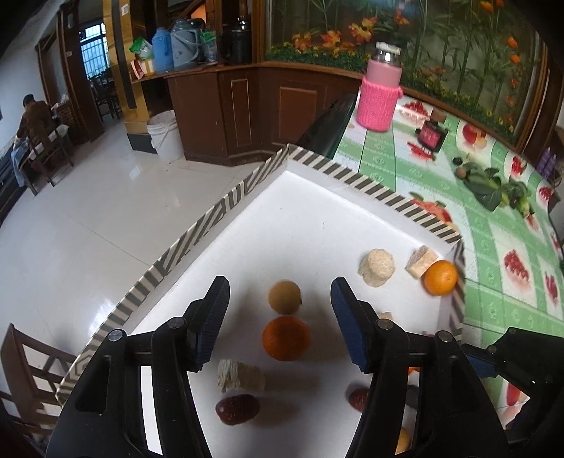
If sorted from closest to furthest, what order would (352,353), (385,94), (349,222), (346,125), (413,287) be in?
(352,353), (413,287), (349,222), (385,94), (346,125)

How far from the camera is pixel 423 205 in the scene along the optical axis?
25.1 centimetres

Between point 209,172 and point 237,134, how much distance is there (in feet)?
1.151

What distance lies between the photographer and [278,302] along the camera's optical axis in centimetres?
15.4

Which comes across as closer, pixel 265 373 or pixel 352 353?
pixel 352 353

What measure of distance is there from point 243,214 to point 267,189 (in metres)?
0.042

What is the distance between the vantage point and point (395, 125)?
0.421m

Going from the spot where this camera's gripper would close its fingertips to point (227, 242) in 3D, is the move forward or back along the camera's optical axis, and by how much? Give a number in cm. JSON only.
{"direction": "forward", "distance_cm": 5.4}

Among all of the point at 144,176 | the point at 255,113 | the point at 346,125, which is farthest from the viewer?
the point at 144,176

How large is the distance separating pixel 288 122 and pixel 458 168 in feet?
3.812

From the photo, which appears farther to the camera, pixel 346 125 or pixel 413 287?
pixel 346 125

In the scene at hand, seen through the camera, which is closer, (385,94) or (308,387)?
(308,387)

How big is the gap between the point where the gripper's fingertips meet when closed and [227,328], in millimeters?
53

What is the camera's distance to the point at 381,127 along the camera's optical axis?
371 millimetres

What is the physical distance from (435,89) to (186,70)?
146.4cm

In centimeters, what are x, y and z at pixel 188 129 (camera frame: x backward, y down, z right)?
(-134.0, -72.3, -65.4)

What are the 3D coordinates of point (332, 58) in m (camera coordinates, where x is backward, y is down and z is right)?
(-0.896, -0.951, 0.296)

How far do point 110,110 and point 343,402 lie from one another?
14.324 ft

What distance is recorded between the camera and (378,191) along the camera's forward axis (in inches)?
8.06

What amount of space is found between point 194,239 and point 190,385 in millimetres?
109

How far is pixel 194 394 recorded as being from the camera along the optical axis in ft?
0.357

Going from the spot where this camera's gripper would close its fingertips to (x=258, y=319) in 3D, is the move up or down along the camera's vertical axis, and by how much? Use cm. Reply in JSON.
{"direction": "down", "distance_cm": 3.1}

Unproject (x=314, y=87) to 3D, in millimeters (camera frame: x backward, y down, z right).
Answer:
(-1034, -810, 202)

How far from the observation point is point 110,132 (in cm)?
218.1

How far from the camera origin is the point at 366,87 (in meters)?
0.325

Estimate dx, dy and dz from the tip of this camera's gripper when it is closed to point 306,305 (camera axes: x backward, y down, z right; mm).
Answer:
(-28, 23, 21)

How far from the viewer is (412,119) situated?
1.424ft
